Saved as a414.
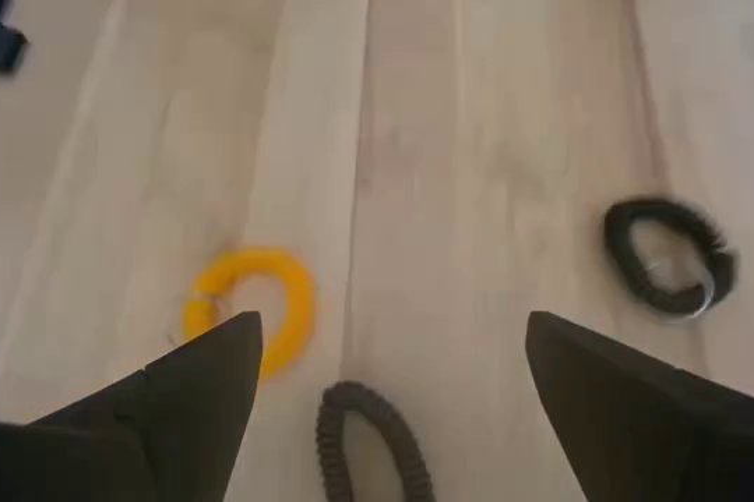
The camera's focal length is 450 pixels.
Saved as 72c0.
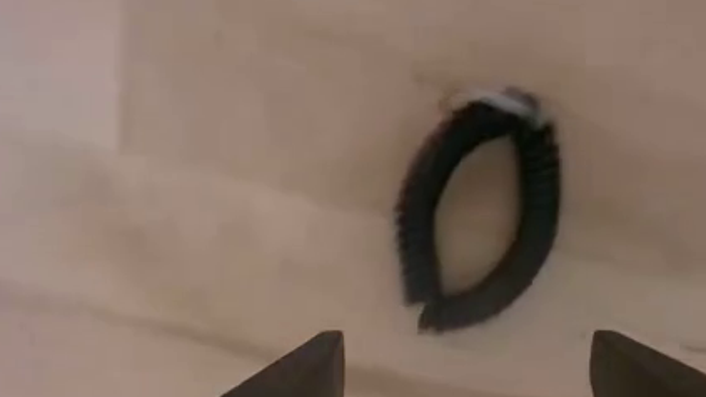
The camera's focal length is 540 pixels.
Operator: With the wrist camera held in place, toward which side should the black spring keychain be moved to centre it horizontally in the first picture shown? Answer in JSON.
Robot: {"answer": "left"}
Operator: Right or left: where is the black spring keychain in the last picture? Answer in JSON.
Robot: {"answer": "right"}
